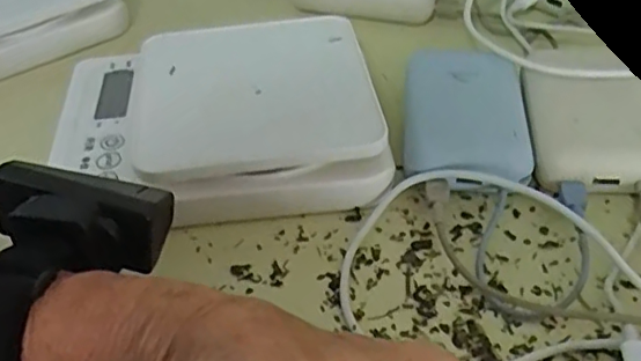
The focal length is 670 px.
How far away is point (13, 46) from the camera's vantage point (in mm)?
434

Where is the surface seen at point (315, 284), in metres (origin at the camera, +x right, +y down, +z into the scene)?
(-0.002, 0.047, 0.306)

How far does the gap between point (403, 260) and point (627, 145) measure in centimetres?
12.6

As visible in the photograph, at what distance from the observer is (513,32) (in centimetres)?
44.8

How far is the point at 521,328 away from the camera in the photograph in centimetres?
28.6

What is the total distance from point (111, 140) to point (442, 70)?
189mm

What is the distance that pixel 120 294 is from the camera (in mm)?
236

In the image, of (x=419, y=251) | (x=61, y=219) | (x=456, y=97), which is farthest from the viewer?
(x=456, y=97)

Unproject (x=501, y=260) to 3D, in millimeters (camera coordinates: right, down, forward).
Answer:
(84, 37, 312)

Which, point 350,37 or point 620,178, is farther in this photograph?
point 350,37

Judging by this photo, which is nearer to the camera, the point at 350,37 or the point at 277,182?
the point at 277,182

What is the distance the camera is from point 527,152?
0.34 metres

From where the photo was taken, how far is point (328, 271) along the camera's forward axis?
12.28 inches

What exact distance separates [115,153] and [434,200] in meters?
0.17

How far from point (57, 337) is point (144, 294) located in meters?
0.03

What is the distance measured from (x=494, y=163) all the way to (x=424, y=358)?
0.16m

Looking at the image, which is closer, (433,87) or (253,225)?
(253,225)

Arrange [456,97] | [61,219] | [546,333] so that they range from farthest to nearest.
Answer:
[456,97] > [546,333] > [61,219]

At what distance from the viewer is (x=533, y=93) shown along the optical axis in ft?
1.22

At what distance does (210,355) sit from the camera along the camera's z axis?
19.7 centimetres

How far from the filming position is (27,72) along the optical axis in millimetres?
452

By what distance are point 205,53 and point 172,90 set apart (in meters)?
0.03

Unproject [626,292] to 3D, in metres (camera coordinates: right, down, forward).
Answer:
(0.135, 0.049, 0.297)
